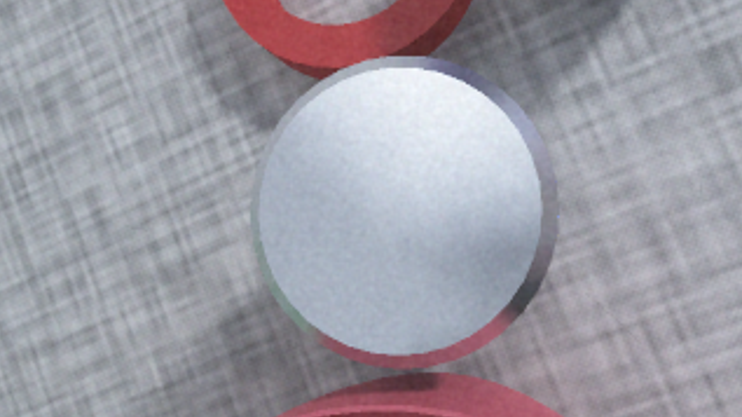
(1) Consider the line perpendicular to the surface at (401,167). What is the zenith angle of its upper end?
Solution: Around 0°
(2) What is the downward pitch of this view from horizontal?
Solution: Around 77°
